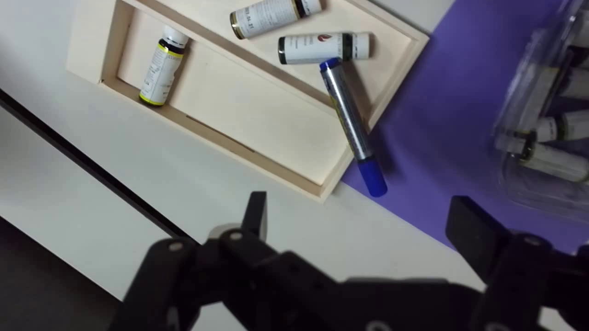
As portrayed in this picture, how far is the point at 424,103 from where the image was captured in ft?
1.040

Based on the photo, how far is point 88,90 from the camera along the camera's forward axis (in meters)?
0.362

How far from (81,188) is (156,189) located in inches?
3.96

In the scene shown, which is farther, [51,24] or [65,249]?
[65,249]

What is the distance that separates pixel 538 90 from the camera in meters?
0.278

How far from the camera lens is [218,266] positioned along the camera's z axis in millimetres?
112

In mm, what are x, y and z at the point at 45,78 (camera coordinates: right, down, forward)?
(-269, -95, 363)

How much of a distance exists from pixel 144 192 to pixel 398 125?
30.1 centimetres

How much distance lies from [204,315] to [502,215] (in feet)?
1.317

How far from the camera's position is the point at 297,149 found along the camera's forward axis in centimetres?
35.2

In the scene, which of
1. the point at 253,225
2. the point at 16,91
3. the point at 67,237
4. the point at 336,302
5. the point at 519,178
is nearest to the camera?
the point at 336,302

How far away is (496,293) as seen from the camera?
82 mm

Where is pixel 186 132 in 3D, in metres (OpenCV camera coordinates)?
(-0.110, -0.034, 0.337)

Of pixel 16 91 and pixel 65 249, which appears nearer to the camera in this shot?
pixel 16 91

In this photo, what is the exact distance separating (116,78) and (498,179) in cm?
39.8

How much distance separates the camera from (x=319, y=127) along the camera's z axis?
1.111 feet

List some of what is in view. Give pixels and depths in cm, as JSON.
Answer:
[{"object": "marker", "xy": [347, 115], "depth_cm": 28.9}, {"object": "tray", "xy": [248, 101], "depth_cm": 33.9}, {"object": "purple mat", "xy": [424, 120], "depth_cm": 32.3}]

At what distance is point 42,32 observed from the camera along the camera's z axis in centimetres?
34.3
